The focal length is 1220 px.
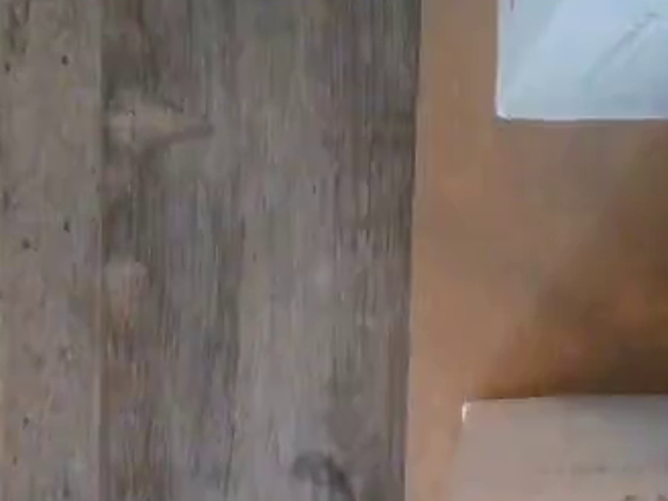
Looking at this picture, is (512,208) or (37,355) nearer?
(512,208)

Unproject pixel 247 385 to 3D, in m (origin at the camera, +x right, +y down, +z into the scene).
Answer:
(-0.026, 0.041, 0.371)

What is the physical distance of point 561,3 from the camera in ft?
0.568

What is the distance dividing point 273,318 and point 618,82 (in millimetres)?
169

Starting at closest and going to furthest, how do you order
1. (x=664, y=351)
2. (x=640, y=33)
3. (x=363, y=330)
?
(x=640, y=33), (x=664, y=351), (x=363, y=330)

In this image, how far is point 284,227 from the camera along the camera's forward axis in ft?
1.217

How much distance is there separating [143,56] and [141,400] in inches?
4.03

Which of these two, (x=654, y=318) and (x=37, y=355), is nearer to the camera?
(x=654, y=318)

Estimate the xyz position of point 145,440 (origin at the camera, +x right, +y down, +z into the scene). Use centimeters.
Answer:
(-5.6, 5.7, 37.2)

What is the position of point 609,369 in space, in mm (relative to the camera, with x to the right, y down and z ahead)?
(68, 29, 296)

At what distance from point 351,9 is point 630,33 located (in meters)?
0.202

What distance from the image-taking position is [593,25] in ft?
0.573

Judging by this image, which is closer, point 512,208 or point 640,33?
point 640,33

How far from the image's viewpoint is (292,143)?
0.371m

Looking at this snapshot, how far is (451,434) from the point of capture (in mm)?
298

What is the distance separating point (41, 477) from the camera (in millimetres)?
373

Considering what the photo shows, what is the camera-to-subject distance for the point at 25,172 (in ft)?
1.226

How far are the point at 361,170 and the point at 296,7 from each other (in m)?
0.052

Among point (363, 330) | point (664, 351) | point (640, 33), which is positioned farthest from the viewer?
point (363, 330)

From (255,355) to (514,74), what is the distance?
0.495ft

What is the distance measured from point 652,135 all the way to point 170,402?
0.165 metres

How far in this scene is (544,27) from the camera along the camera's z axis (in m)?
0.195

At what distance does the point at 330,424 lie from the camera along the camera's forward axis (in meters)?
0.370
